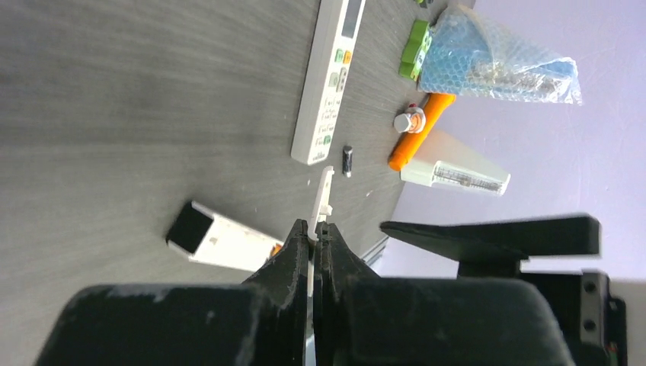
camera proximity the point at x=569, y=80 vs the point at x=292, y=128: The point at x=292, y=128.
camera proximity the point at x=323, y=81 vs the point at x=598, y=36: The point at x=323, y=81.
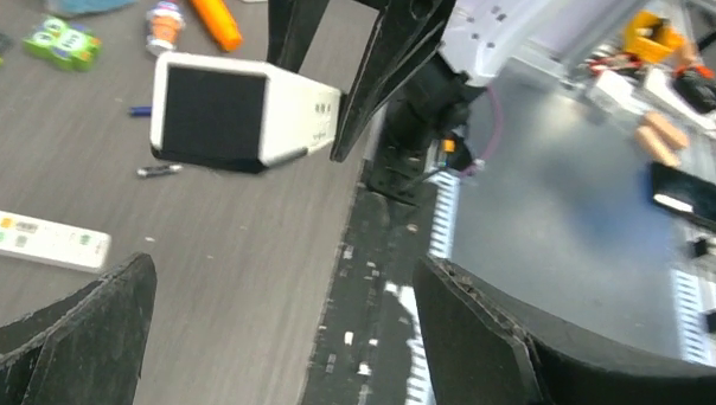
camera proximity the point at x=80, y=366 vs the point at x=698, y=335: The point at x=80, y=366.
camera proximity the point at x=280, y=133 vs the point at x=291, y=174: The point at x=280, y=133.
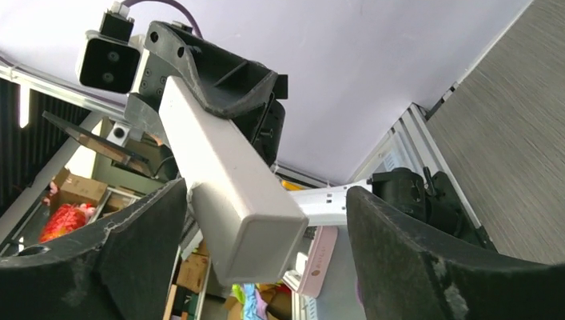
camera proximity the point at x=385, y=133 vs the point at x=7, y=174: The point at x=385, y=133.
camera proximity the point at x=46, y=134 vs the point at x=445, y=142: The point at x=445, y=142.
